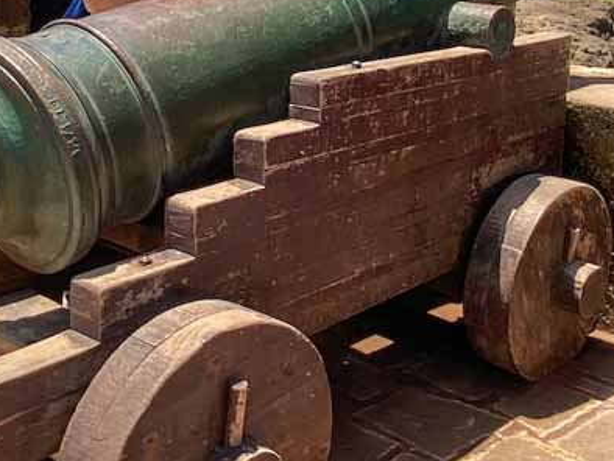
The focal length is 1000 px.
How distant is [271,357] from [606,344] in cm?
180

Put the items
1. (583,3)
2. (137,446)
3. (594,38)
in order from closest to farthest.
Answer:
(137,446) → (594,38) → (583,3)

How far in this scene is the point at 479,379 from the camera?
3314mm

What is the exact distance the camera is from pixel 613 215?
11.7 ft

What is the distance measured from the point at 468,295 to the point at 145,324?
1.24 m

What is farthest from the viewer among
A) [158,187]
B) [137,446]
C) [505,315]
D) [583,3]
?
[583,3]

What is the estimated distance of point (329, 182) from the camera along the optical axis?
255 centimetres

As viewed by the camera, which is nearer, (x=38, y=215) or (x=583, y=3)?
(x=38, y=215)

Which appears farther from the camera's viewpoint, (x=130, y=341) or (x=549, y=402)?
(x=549, y=402)

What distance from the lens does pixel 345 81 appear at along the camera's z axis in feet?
8.24

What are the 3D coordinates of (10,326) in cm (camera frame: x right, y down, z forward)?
(-72, 23, 250)

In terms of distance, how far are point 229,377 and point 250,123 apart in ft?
2.39

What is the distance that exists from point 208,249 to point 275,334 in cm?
26

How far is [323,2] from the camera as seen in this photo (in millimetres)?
2689

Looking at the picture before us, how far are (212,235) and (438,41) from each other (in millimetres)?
1097

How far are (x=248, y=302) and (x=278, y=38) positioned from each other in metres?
0.69

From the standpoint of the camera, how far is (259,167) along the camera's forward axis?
2371 millimetres

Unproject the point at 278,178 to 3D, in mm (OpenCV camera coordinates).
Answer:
(-68, -127, 2402)

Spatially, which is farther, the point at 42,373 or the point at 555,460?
the point at 555,460

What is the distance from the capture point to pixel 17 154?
2274 mm

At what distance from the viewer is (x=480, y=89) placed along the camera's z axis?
2.98m

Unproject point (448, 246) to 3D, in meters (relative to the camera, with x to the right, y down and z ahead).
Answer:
(0.43, 0.05, 3.03)

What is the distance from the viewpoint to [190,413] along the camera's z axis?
80.9 inches
